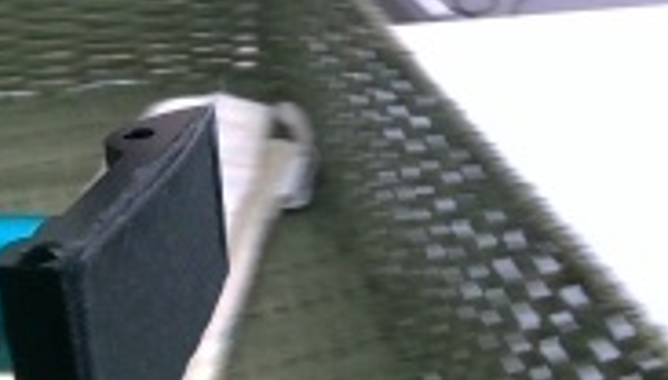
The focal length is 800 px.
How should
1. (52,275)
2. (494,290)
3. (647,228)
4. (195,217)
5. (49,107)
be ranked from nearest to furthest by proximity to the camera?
(52,275) → (195,217) → (494,290) → (647,228) → (49,107)

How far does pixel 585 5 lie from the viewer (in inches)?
86.07

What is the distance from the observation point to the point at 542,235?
21.4cm

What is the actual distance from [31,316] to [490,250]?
0.187 meters

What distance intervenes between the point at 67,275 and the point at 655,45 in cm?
57.9

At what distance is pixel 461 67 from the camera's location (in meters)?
0.526

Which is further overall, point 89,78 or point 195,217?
point 89,78

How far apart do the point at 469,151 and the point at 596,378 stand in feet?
0.259

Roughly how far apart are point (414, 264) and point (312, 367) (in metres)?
0.059

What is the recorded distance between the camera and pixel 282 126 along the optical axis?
0.428m

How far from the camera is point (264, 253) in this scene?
0.366 metres

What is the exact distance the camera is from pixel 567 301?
0.208m

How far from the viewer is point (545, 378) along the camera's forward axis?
0.735ft

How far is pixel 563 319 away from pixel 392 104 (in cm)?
11.5

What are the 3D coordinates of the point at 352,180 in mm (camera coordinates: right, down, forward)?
(9, -4, 352)

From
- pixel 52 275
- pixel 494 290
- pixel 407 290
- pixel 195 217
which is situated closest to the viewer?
pixel 52 275

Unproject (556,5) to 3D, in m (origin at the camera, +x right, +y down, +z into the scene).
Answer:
(0.638, -0.526, 2.177)

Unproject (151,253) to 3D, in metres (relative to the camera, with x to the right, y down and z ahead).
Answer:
(-0.018, 0.006, 0.084)

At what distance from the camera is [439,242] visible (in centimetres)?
27.5

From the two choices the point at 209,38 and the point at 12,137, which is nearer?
the point at 12,137

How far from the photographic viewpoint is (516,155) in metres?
0.448

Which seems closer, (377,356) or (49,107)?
(377,356)

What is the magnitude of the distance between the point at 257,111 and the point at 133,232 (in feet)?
1.204
